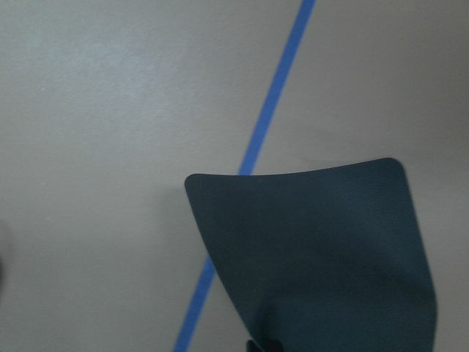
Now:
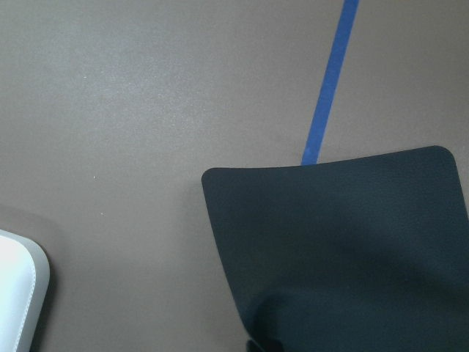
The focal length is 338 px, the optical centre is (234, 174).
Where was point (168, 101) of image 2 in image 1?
[104, 125]
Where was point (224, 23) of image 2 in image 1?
[163, 62]
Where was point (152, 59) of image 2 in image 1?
[95, 84]
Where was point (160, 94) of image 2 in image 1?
[97, 118]
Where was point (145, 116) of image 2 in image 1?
[81, 135]
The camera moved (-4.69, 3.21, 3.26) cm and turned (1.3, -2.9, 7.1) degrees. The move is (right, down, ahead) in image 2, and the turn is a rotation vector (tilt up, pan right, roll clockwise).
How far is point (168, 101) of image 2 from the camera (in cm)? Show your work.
Same point in image 1: (104, 125)
Lens distortion: small
Corrected for the turn = (104, 125) rotated by (-1.3, 2.9, -7.1) degrees = (119, 149)
Parallax in x = 119 − 168 = -49 px
Pixels from centre = 119 − 234 = -115 px
Depth = (focal length × move right − pixels from centre × move ahead) ÷ parallax = (338 × (-4.69) − (-115) × 3.26) ÷ (-49) = (-1585.22 − (-374.9)) ÷ (-49) = -1210.32 ÷ (-49) = 24.7 cm
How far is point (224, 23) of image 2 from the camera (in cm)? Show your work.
Same point in image 1: (163, 62)
Lens distortion: small
Corrected for the turn = (163, 62) rotated by (-1.3, 2.9, -7.1) degrees = (169, 80)
Parallax in y = 80 − 23 = 57 px
Pixels from centre = 80 − 174 = -94 px
Depth = (focal length × move down − pixels from centre × move ahead) ÷ parallax = (338 × 3.21 − (-94) × 3.26) ÷ 57 = (1084.98 − (-306.44)) ÷ 57 = 1391.42 ÷ 57 = 24.4 cm
